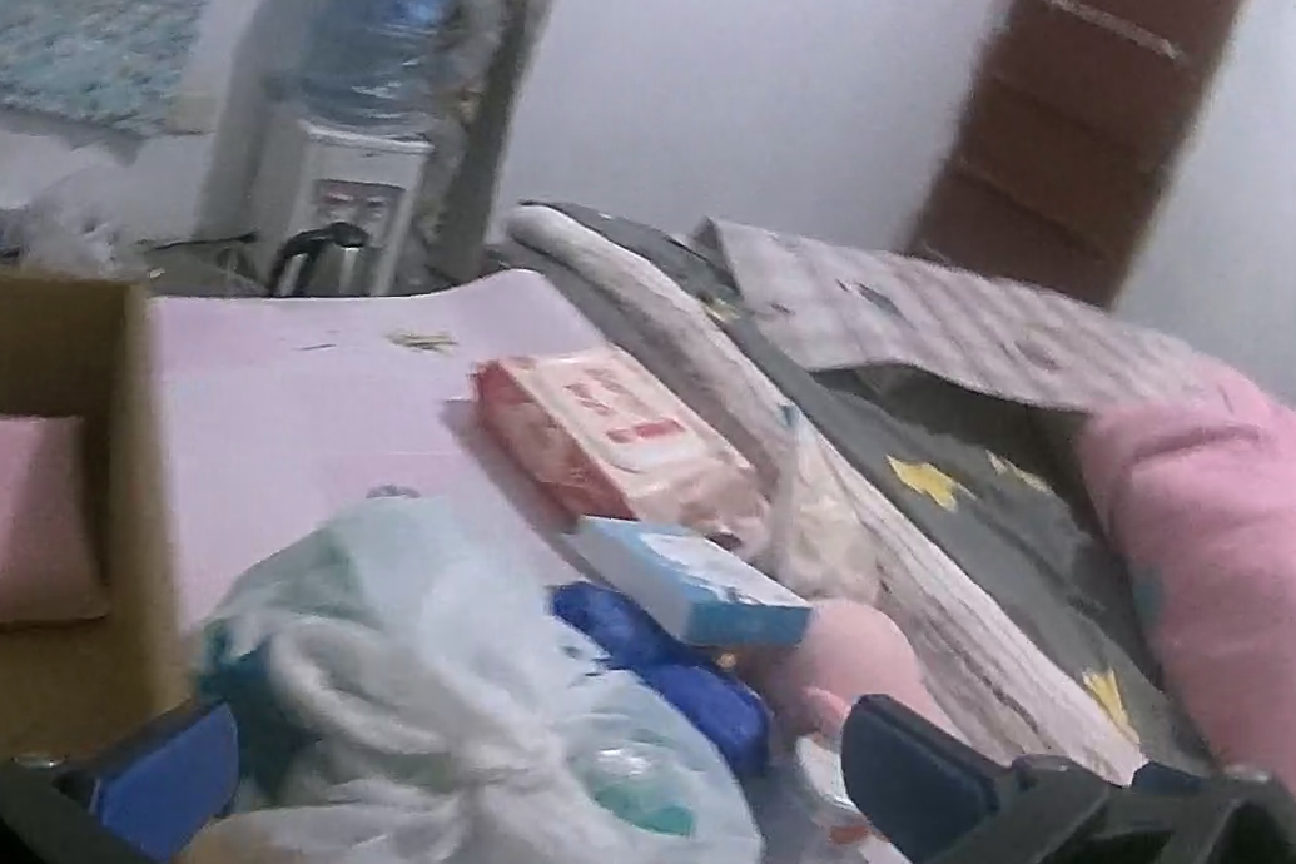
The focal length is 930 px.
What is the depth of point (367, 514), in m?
0.355
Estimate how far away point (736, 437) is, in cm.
67.4
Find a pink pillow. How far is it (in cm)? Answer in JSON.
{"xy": [5, 556], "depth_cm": 35.3}
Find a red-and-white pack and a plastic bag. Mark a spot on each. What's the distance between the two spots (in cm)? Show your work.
Red-and-white pack: pixel (590, 426), depth ~ 57.6 cm
Plastic bag: pixel (485, 793), depth ~ 25.4 cm
Gap across the image ~ 12.9 cm
Depth gap = 57.6 - 25.4 = 32.2 cm
Distance = sqrt(gap across the image**2 + depth gap**2) = sqrt(12.9**2 + 32.2**2) = 34.7 cm
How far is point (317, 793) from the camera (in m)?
0.259
